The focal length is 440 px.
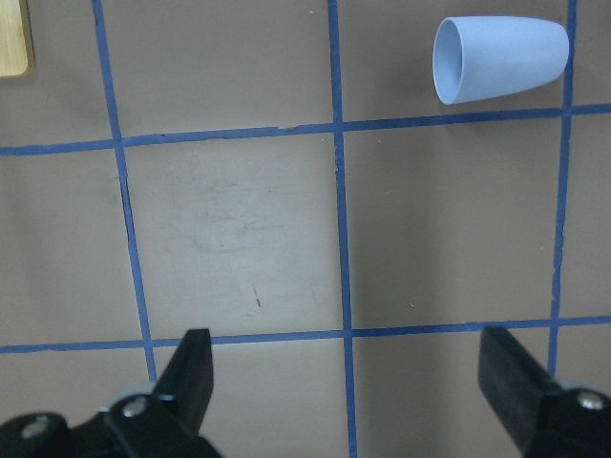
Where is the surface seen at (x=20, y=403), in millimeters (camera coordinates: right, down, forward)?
(-349, 212, 530)

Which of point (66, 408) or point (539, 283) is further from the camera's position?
point (66, 408)

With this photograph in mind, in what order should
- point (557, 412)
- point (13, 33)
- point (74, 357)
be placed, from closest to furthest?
point (557, 412) < point (13, 33) < point (74, 357)

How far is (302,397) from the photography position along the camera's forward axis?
52.1 centimetres

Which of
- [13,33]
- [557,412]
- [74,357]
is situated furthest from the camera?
[74,357]

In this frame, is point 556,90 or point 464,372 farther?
point 464,372

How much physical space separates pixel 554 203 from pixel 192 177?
0.396 metres

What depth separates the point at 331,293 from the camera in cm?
50.0

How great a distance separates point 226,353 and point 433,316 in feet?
0.795

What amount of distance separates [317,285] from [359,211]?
9.6 cm

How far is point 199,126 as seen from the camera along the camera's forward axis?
47.5 centimetres

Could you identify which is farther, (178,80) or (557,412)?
(178,80)

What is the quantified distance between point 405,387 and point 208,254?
27.5 centimetres

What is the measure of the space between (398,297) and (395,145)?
169 mm

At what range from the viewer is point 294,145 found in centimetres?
47.6

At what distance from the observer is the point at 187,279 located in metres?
0.501

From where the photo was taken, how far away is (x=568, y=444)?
90mm

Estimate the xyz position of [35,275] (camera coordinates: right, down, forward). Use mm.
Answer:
(-313, 54, 504)

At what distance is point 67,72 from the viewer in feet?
1.537

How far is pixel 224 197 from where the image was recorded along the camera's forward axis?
0.486m

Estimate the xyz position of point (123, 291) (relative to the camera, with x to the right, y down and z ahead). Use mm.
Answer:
(-213, 73, 505)

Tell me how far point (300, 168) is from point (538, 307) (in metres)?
0.311

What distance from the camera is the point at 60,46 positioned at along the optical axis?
464mm
